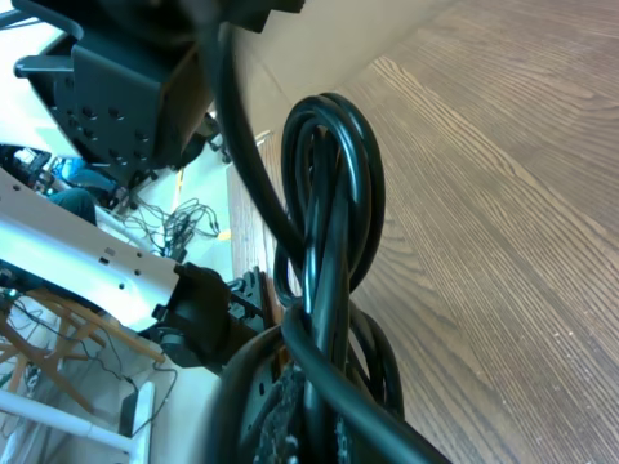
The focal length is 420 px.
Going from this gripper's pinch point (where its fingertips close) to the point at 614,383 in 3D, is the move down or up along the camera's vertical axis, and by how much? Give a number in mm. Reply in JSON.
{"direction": "down", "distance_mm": 80}

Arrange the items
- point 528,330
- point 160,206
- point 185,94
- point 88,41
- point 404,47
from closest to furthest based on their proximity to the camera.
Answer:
1. point 88,41
2. point 185,94
3. point 528,330
4. point 404,47
5. point 160,206

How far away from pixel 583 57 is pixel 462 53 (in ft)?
0.71

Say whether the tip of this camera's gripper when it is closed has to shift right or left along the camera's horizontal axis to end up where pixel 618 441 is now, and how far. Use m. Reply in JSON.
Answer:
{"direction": "right", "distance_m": 0.211}

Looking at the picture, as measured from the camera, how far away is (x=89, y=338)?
2.52 meters

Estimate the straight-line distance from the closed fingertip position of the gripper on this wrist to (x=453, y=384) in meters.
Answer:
0.32

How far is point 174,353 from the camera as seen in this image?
416 mm

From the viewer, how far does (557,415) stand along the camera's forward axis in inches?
12.21

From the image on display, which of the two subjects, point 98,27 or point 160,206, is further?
point 160,206

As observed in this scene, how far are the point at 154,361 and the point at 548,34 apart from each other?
7.217 feet

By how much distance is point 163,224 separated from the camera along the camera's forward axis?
10.220ft

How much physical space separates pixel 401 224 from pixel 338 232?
450 millimetres

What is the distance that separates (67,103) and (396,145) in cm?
52.3

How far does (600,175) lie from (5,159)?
244.1cm

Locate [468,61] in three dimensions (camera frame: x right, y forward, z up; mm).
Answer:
(267, 685, 286)

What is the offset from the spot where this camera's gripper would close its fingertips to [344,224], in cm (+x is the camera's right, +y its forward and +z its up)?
(0.4, 0.5, 3.6)

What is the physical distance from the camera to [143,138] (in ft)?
0.64

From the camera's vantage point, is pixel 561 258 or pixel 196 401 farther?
pixel 196 401

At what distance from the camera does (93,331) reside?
2.51m

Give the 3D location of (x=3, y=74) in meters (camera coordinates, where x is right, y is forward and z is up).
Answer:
(-0.139, 0.196, 0.072)

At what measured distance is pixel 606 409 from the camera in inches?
11.60

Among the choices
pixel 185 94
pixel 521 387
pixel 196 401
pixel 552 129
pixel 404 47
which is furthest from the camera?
pixel 196 401

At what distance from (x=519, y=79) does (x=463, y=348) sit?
0.41m

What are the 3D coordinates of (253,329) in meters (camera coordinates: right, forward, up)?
(-0.067, 0.512, -0.118)

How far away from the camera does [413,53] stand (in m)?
0.81

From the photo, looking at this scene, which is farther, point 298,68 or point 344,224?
point 298,68

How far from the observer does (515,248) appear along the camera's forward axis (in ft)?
1.38
